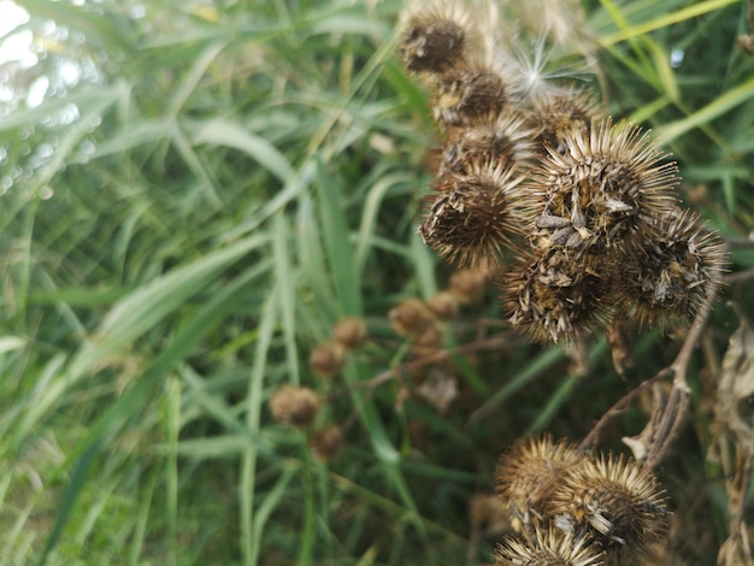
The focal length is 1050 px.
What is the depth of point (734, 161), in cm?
33.7
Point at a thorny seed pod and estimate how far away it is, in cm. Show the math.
Position in the image: (601, 187)
Edges: (536, 220), (663, 155)
Apparent size = √((663 - 536)² + (220 - 155)²) = 143 px
Physical size ≈ 3.0 cm
Depth = focal length · physical size / apparent size = 1050 · 3.0 / 143 = 22.0 cm
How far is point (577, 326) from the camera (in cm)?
22.8
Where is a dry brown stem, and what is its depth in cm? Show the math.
Position in the image: (661, 401)
Edges: (631, 449), (713, 296)
Apparent size = √((713 - 631)² + (449 - 296)²) = 174 px
Physical size ≈ 4.1 cm
Depth = focal length · physical size / apparent size = 1050 · 4.1 / 174 = 24.7 cm
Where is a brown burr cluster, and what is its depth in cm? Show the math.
Position in the image: (578, 507)
Edges: (498, 491), (669, 524)
Apparent size = √((669 - 498)² + (524 - 491)²) = 174 px
Physical size ≈ 3.8 cm
Depth = focal length · physical size / apparent size = 1050 · 3.8 / 174 = 22.9 cm
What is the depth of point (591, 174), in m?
0.220
